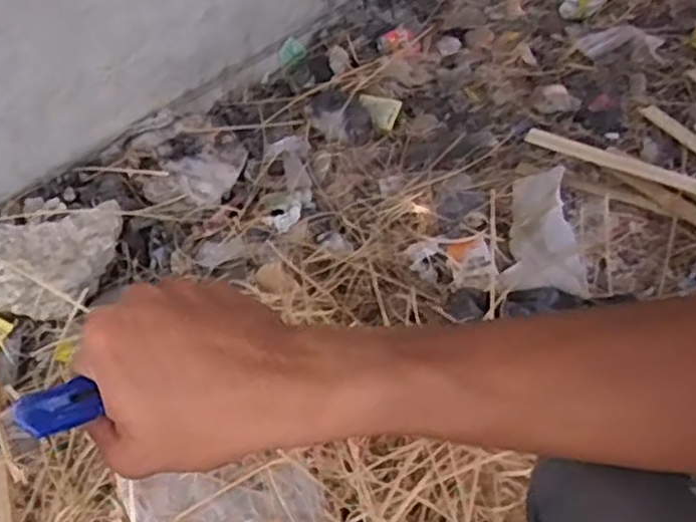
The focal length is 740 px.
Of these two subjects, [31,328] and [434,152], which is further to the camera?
[434,152]

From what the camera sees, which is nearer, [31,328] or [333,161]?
[31,328]

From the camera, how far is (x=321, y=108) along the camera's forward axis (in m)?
1.36

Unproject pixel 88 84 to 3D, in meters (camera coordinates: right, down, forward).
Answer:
(-0.435, -0.296, 1.225)

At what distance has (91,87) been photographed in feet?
4.05

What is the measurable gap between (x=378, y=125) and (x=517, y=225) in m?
0.37

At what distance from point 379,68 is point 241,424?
1260 millimetres

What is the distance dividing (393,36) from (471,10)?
0.23m

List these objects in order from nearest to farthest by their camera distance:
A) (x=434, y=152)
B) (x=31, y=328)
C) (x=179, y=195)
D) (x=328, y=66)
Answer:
(x=31, y=328)
(x=179, y=195)
(x=434, y=152)
(x=328, y=66)

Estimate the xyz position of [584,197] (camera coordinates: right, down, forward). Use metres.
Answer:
(0.366, -0.099, 1.171)

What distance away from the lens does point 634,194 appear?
3.837 feet

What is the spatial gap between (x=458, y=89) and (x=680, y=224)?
1.669ft

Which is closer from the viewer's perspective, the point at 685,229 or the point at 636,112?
the point at 685,229

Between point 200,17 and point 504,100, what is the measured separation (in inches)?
23.10

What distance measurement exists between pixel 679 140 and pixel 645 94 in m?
0.17

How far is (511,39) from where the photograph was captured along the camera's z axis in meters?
1.54

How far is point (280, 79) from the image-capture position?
4.770ft

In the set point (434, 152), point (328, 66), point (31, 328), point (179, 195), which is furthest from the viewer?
point (328, 66)

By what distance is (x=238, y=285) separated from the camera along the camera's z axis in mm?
993

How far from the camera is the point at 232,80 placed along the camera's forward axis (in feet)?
4.72

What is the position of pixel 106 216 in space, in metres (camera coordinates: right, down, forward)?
(-0.364, -0.067, 1.104)

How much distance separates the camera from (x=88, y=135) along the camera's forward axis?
1.26 meters

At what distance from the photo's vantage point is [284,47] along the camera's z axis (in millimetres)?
1522
